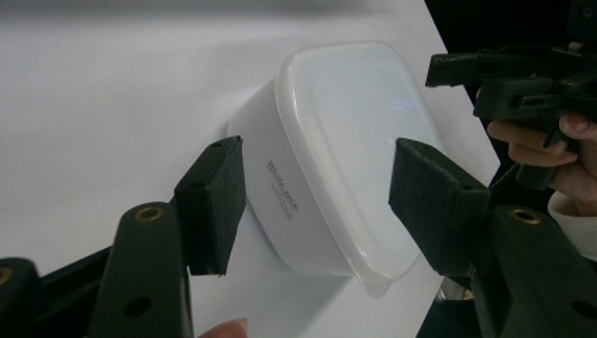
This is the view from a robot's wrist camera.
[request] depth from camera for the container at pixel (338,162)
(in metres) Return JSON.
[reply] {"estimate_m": 0.126}
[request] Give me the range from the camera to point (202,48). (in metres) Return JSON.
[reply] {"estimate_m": 0.176}
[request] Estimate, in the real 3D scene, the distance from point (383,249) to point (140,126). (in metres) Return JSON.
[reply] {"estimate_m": 0.123}
